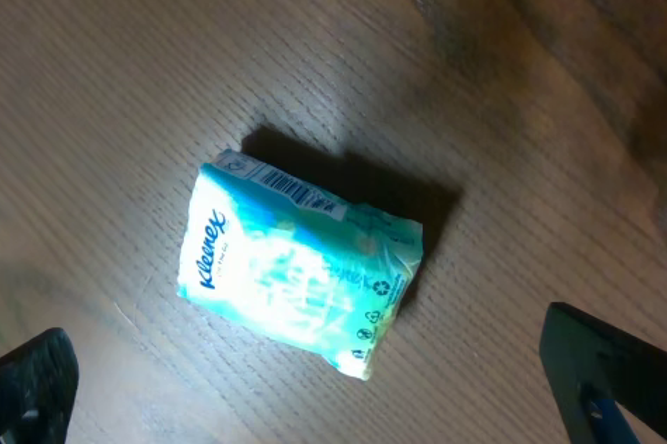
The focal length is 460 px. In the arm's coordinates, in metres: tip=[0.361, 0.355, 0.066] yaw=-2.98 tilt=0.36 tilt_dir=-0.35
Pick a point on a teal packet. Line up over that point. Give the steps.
Teal packet: pixel (301, 260)
Going straight down, the gripper lands at: (339, 276)
Offset right in the image ≈ -0.012 m
Offset up in the image ≈ 0.003 m
Image right, in the arm's axes = (cos(yaw), sin(yaw)) = (cos(-2.98), sin(-2.98)) = (-0.987, -0.161)
Image up, in the arm's axes = (-sin(yaw), cos(yaw)) = (0.161, -0.987)
Move = offset right × image right + offset up × image up = -0.012 × (-0.987, -0.161) + 0.003 × (0.161, -0.987) = (0.012, -0.001) m
Goal = tip + move = (0.361, 0.355) + (0.012, -0.001) = (0.373, 0.354) m
Length of the move = √(0.012² + (-0.001)²) = 0.012 m
Lined up before moving (within 0.02 m)? 0.012 < 0.02, so yes
